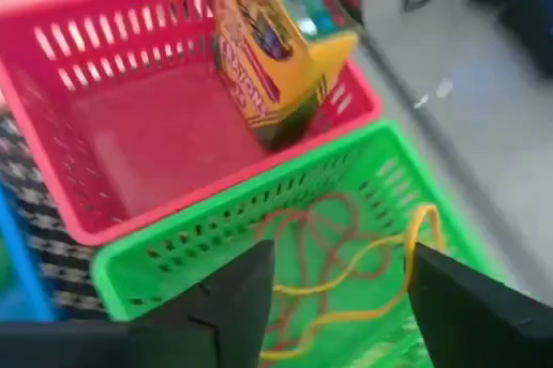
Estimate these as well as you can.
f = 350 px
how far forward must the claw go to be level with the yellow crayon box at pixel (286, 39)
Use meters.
0.057 m
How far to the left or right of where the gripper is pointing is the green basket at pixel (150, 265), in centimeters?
left: 8.3 cm
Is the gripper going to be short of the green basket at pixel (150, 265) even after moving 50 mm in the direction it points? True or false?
false
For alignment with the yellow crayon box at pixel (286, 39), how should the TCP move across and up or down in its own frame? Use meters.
left: 0.021 m, then up: 0.066 m
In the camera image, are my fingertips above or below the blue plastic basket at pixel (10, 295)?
above
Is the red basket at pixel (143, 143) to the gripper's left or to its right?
left
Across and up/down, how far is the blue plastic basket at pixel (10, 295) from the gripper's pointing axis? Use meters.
left: 0.147 m, then down: 0.041 m
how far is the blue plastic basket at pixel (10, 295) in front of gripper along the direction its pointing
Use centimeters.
3.3 cm
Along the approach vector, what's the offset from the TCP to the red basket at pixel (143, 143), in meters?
0.100 m
